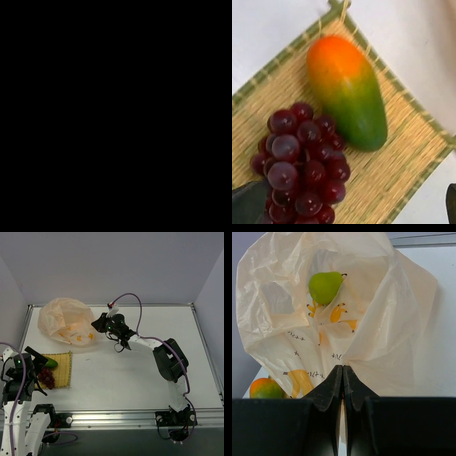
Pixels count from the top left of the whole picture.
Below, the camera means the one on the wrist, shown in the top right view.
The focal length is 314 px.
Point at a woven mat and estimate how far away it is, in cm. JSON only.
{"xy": [394, 173], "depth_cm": 35.8}
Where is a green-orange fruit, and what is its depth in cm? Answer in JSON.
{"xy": [346, 93], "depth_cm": 27.6}
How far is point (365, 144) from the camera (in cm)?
30.3
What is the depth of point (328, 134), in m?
0.281
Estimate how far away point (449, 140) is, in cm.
36.6
